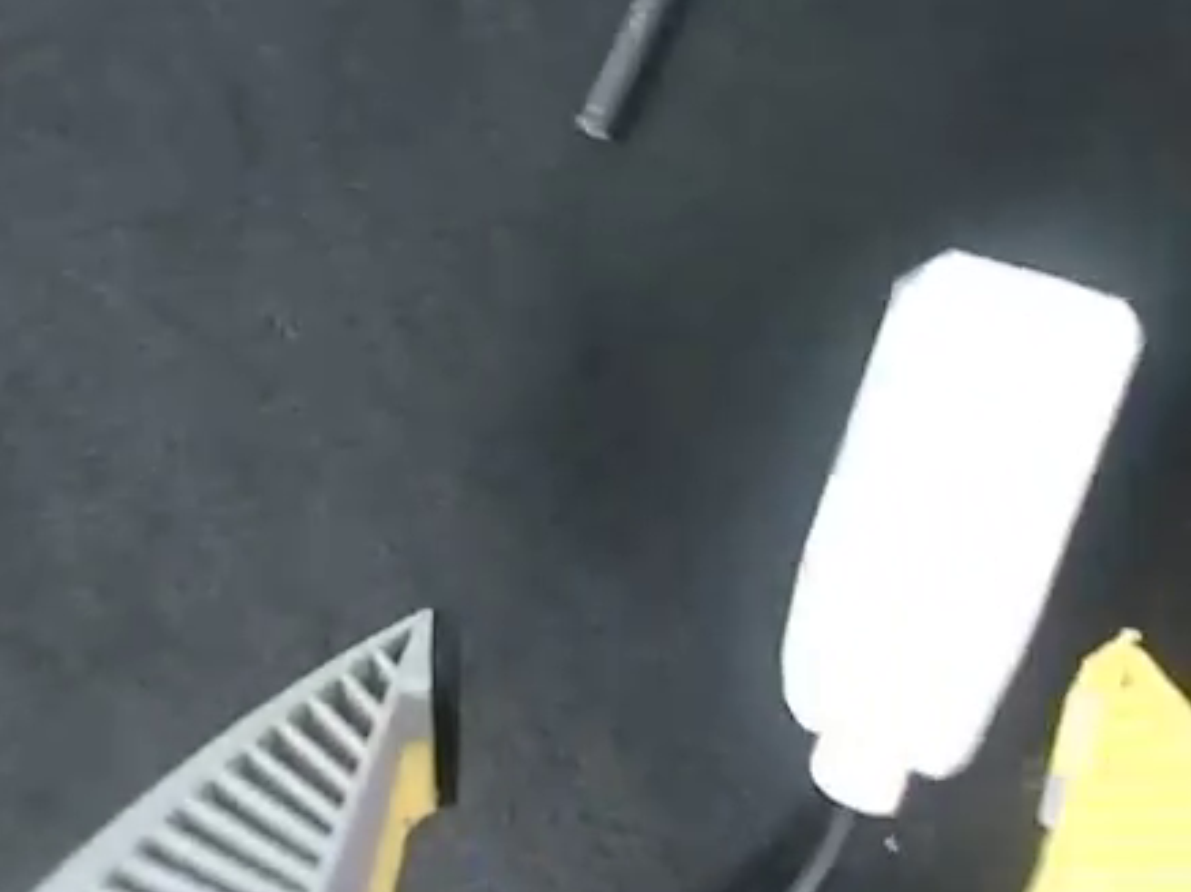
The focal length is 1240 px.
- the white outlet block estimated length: 6 centimeters
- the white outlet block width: 2 centimeters
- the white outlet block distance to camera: 12 centimeters
